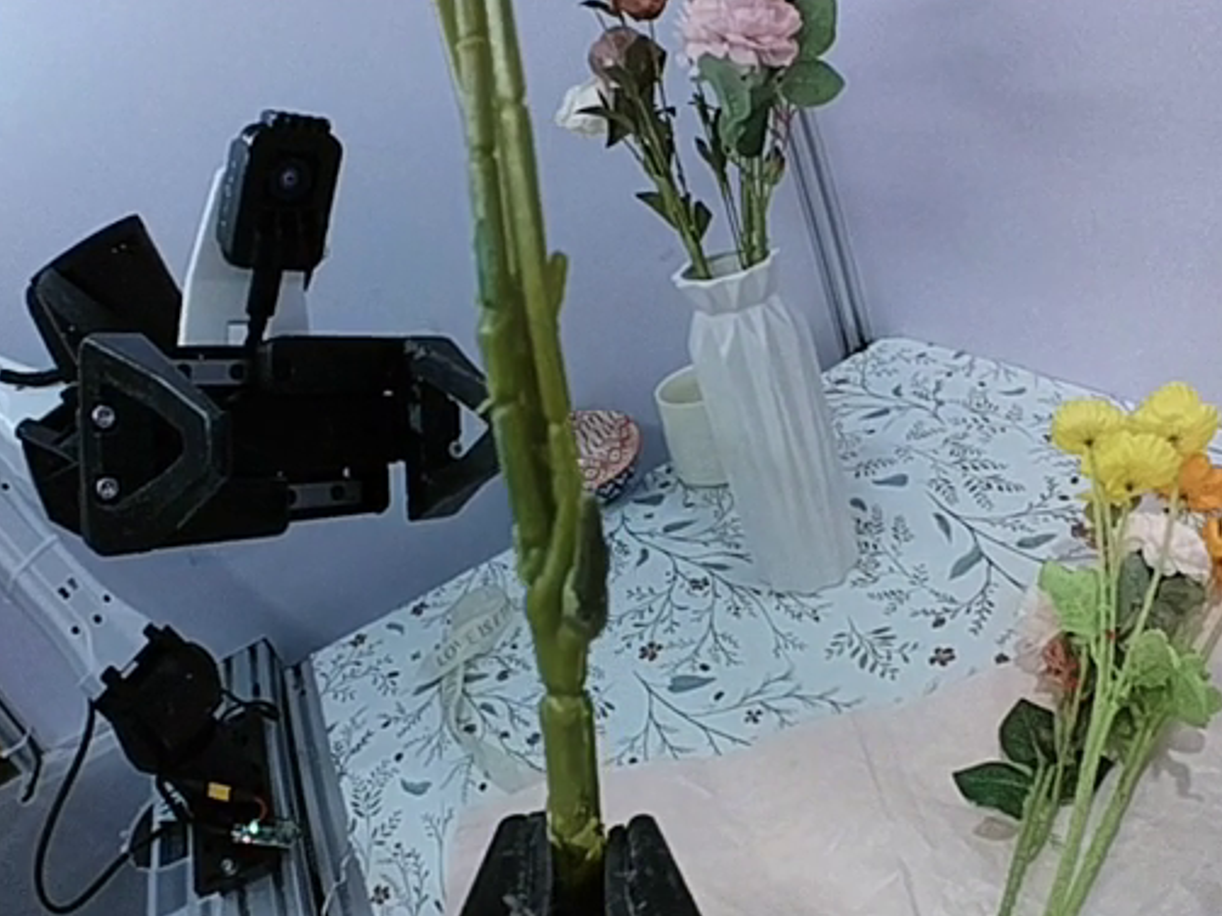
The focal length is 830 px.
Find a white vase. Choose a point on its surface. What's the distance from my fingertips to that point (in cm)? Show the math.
Where the fingertips would meet: at (580, 849), depth ≈ 9.3 cm
White vase: at (751, 346), depth ≈ 49.2 cm
Forward = object depth - fingertip depth = 49.2 - 9.3 = 39.9 cm
Right of the fingertips ≈ 10.9 cm
Down from the fingertips ≈ -10.1 cm
Total distance = sqrt(forward^2 + right^2 + down^2) = sqrt(39.9^2 + 10.9^2 + (-10.1)^2) = 42.6 cm
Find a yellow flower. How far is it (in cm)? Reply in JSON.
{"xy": [1174, 411], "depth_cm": 44.3}
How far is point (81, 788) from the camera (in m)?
0.628
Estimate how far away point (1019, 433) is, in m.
0.629
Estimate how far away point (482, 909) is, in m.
0.071
